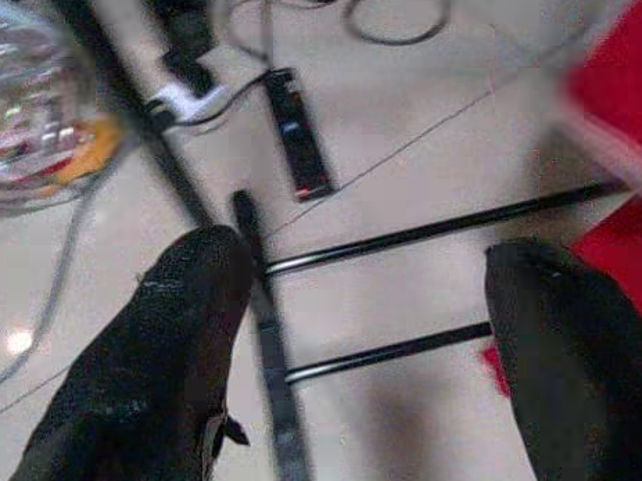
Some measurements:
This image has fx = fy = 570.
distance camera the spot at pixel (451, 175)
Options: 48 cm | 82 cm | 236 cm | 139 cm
82 cm
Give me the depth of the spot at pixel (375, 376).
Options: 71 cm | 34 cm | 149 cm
71 cm
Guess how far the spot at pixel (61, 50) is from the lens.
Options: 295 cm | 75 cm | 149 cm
75 cm
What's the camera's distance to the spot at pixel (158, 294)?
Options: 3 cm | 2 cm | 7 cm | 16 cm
7 cm
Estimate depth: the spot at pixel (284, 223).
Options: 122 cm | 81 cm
81 cm
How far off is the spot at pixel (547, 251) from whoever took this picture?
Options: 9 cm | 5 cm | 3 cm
9 cm
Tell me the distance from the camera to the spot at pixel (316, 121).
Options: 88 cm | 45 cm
88 cm
